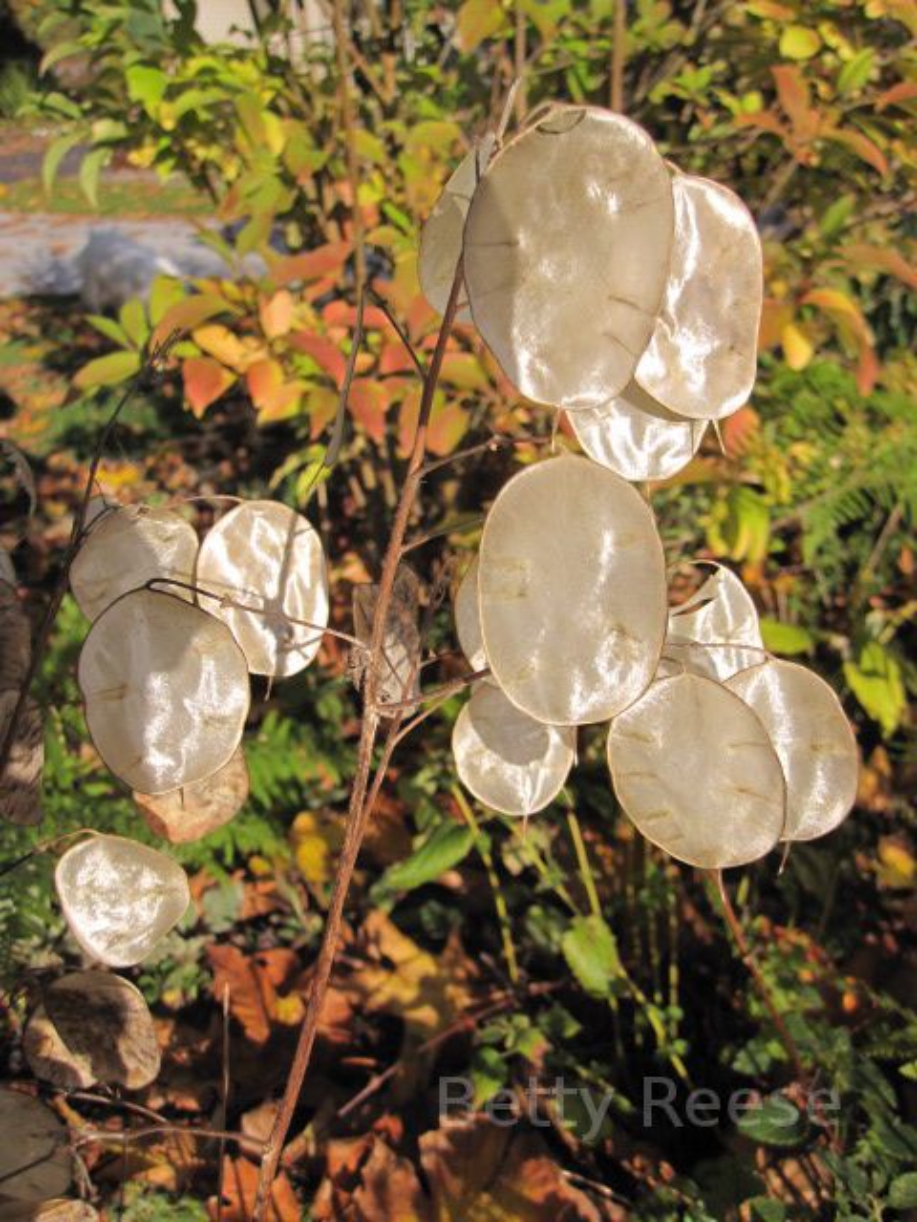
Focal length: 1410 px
[INFO] estimated depth of the dried brown stem near (358, 783): 0.254m
[INFO] estimated depth of the seed pod cluster near (581, 535): 0.213m
[INFO] estimated depth of the sunlit seed pod near (572, 252): 0.200m
[INFO] the dried brown stem near (358, 783) measured width: 0.004m
[INFO] the sunlit seed pod near (572, 252) breadth: 0.029m
